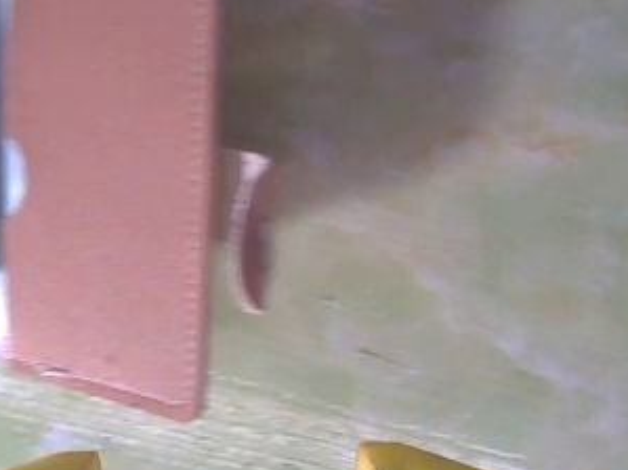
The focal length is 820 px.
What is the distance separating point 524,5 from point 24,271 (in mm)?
140

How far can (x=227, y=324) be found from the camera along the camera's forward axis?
218 millimetres

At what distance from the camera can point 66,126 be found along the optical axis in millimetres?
194

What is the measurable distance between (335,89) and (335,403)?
0.269 feet

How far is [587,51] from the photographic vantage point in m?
0.199

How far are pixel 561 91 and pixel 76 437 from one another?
6.19 inches

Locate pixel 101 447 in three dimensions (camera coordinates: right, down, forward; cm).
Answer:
(-5.9, 5.9, 22.8)

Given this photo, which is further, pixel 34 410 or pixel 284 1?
pixel 34 410

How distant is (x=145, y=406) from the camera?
20.2 centimetres

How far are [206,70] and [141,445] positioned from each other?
4.25 inches

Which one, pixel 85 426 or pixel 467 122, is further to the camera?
pixel 85 426

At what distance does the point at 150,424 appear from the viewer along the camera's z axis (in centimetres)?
22.6

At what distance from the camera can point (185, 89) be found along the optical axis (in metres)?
0.184

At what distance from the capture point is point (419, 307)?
0.701 ft

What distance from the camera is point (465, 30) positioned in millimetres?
199

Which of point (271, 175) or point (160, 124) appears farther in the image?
point (271, 175)

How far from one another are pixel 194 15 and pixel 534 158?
0.291 feet

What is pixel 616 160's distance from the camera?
0.203m

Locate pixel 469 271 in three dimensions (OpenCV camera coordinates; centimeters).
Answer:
(3.8, 0.9, 21.1)

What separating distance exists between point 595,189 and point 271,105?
81 millimetres

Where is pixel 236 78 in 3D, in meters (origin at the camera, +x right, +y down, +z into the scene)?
(-0.020, -0.040, 0.205)
